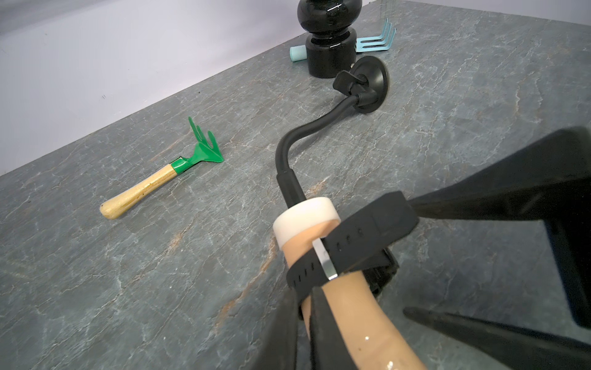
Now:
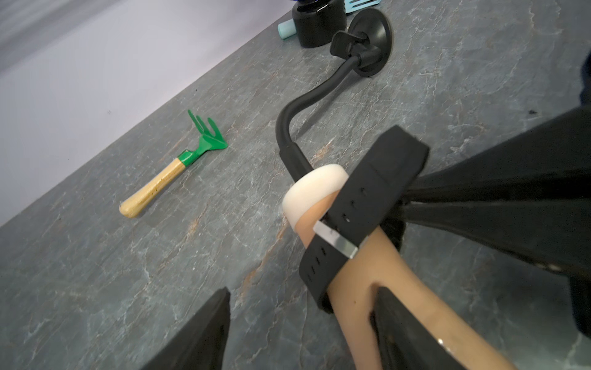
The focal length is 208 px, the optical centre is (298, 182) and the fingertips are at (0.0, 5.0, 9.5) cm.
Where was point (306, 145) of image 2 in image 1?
[301, 178]
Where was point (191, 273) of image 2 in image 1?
[167, 291]
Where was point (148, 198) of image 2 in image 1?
[133, 201]
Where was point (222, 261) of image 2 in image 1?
[201, 285]
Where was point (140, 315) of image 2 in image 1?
[105, 329]
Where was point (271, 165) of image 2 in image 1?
[265, 191]
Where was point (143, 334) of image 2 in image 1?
[105, 351]
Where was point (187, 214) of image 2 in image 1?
[171, 226]
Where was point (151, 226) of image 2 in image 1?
[131, 231]
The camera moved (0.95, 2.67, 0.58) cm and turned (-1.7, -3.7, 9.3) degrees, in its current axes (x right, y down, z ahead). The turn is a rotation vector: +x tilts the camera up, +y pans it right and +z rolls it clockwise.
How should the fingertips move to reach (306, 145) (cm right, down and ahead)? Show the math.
Same point in image 1: (301, 178)
Lens distortion: small, but non-square pixels can throw off triangulation
Depth by eye ≈ 24.7 cm
Right of the camera ≈ 1.0 cm
Down from the camera ≈ -4.0 cm
Offset = (right, down, depth) - fingertips = (1.0, -4.0, 24.7) - (0.0, 5.0, 9.5) = (1.0, -9.0, 15.2) cm
Between the fingers? no
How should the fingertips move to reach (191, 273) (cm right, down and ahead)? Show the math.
Same point in image 1: (167, 291)
Lens distortion: small
With the camera's turn undone = (167, 291) rotated by (1.7, 3.7, -9.3) degrees = (204, 297)
Disparity in y = 297 - 273 = 24 px
Pixels from centre = 297 - 182 = 115 px
Depth = (focal length · move down - pixels from centre · move ahead) / disparity = (208 · 2.67 - 115 · 0.58) / 24 = (555.36 - 66.7) / 24 = 488.66 / 24 = 20.4 cm
Right of the camera ≈ -10.5 cm
Down from the camera ≈ 8.3 cm
Offset = (right, down, depth) - fingertips = (-10.5, 8.3, 20.4) - (0.0, 5.0, 9.5) = (-10.5, 3.3, 10.9) cm
Between the fingers? no
